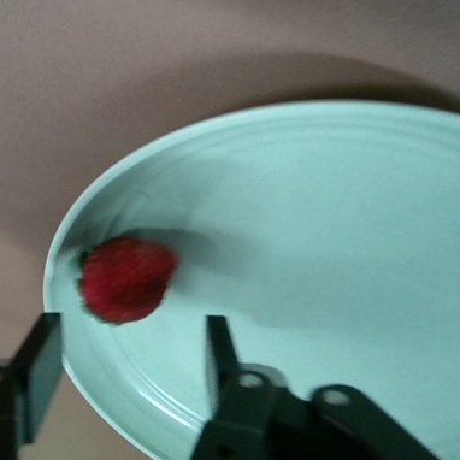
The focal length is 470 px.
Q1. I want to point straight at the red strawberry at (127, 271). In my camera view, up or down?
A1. up

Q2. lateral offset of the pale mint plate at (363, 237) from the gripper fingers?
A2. right: 7.5cm

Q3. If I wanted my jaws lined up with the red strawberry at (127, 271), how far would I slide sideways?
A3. left: 0.1cm

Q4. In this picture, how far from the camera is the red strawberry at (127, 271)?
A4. approximately 15.5cm

